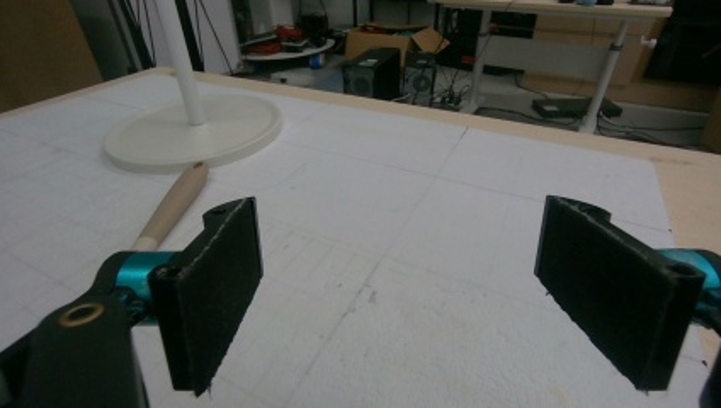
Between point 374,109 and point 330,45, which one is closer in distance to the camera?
point 374,109

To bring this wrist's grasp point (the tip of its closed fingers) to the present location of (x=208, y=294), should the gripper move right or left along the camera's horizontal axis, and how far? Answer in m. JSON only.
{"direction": "left", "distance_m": 0.038}

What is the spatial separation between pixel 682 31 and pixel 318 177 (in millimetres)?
2444

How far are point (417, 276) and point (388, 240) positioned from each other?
42mm

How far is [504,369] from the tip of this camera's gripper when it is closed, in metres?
0.142

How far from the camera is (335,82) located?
2.666 metres

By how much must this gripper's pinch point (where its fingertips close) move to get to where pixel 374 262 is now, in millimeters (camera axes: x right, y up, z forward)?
(2, -37, 159)

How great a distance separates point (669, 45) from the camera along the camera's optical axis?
1.947 metres

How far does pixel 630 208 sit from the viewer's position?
31.7cm

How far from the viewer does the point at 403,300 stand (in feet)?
0.796

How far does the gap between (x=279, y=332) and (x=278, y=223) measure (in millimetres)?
108

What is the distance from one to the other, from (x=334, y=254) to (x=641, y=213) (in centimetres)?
26.2

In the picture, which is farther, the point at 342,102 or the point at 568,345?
the point at 342,102

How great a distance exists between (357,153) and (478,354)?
254 millimetres

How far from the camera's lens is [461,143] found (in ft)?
1.389

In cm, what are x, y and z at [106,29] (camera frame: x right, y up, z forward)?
(-127.7, 87.4, 184.4)

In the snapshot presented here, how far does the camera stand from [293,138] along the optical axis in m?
0.445

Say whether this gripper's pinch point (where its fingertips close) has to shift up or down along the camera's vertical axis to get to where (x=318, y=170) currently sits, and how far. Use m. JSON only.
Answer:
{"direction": "up", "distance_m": 0.040}

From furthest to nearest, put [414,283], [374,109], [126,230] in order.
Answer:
1. [374,109]
2. [126,230]
3. [414,283]

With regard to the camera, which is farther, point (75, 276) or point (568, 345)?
point (75, 276)

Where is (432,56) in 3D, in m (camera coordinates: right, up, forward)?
(0.364, 0.735, 1.850)

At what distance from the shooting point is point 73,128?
488 millimetres

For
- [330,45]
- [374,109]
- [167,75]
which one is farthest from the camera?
[330,45]

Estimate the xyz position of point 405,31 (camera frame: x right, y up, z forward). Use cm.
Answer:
(34.5, 130.8, 280.1)

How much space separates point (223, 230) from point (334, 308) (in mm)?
171

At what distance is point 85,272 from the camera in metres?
0.269

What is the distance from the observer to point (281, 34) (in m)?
2.906
